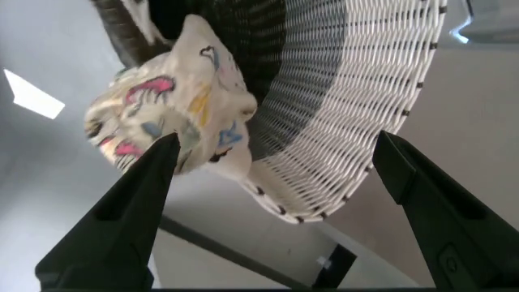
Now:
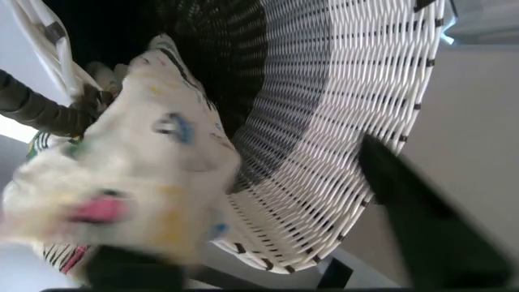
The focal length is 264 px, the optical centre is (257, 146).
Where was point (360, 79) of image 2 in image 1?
[370, 62]
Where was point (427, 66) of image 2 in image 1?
[430, 48]
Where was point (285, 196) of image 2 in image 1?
[296, 165]
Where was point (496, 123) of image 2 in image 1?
[504, 120]
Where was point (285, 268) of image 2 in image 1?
[296, 217]
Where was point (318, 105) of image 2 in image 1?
[330, 86]
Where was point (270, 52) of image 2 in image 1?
[288, 39]
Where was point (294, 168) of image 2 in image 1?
[306, 141]
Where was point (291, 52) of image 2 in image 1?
[308, 39]
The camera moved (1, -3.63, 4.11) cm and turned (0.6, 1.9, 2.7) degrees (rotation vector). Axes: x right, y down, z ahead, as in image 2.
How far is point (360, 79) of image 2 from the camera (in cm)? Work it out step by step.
In image 1: (370, 62)
Lens distortion: small
Without the rotation = (370, 62) rotated by (-0.6, -1.9, -2.7) degrees = (356, 61)
Parallax in y = 61 - 79 = -18 px
Pixels from centre = 61 - 146 = -85 px
Depth = (focal length * move down - pixels from centre * move ahead) / parallax = (264 * (-3.63) - (-85) * 4.11) / (-18) = (-958.32 - (-349.35)) / (-18) = -608.97 / (-18) = 33.8 cm
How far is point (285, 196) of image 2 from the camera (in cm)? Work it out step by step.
In image 1: (296, 165)
Lens distortion: small
Without the rotation = (296, 165) rotated by (-0.6, -1.9, -2.7) degrees = (288, 166)
Parallax in y = 166 - 196 = -30 px
Pixels from centre = 166 - 146 = 20 px
Depth = (focal length * move down - pixels from centre * move ahead) / parallax = (264 * (-3.63) - 20 * 4.11) / (-30) = (-958.32 - 82.2) / (-30) = -1040.52 / (-30) = 34.7 cm
